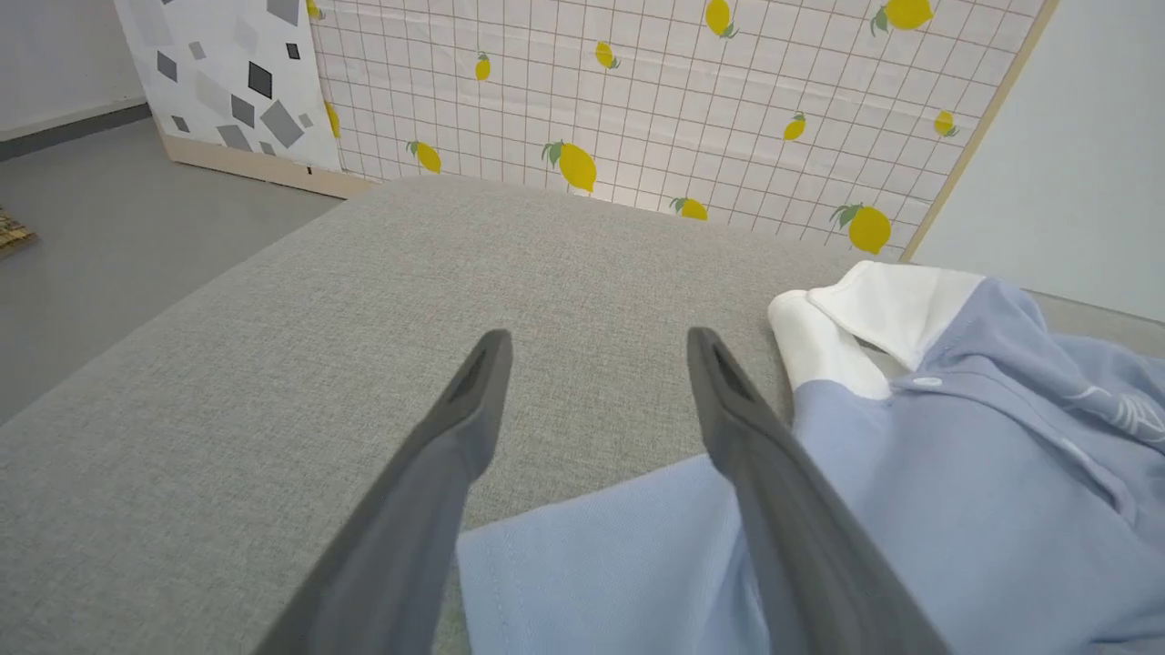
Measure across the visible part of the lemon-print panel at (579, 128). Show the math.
Actual span ≈ 122.4 cm
Opposite edges: (342, 128), (975, 128)
Span in the image = 975 - 342 = 633 px
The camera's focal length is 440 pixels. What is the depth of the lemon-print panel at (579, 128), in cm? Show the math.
Depth = focal length * actual span / span in the image = 440 * 122.4 / 633 = 85.1 cm
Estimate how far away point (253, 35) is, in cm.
89.2
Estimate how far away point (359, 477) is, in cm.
17.7
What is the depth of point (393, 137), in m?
0.962
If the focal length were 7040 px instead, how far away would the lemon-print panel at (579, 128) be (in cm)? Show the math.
Depth = focal length * actual span / span in the image = 7040 * 122.4 / 633 = 1361.3 cm
